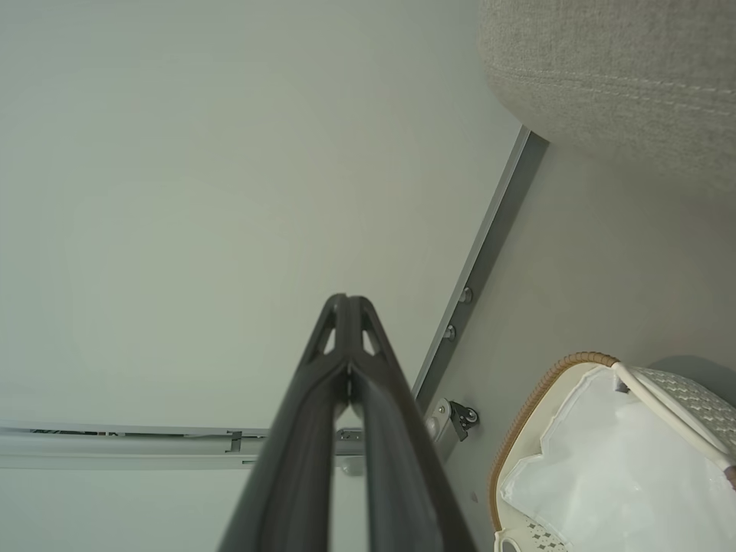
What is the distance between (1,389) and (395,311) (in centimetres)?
79.2

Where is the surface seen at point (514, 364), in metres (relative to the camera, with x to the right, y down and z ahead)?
(0.267, 0.163, 0.710)

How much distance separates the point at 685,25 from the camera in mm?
153

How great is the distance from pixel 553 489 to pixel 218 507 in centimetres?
56.2

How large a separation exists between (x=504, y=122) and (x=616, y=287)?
1.014ft

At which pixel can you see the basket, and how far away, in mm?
[536, 398], 453 mm

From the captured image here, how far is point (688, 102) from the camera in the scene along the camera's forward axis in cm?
16.5

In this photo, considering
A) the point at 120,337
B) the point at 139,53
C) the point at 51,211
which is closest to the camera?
the point at 139,53

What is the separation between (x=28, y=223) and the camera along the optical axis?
1.713 ft

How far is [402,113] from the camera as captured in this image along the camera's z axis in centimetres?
59.2

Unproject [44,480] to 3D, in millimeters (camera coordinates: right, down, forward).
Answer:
(-591, 375, 618)

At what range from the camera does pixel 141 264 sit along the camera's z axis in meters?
0.603

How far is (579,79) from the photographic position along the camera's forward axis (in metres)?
0.220

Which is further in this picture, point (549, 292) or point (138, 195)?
point (549, 292)

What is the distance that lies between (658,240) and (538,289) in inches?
8.14

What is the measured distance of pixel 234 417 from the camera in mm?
828

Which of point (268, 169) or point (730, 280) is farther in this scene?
point (268, 169)

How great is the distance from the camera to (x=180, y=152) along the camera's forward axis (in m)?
0.539
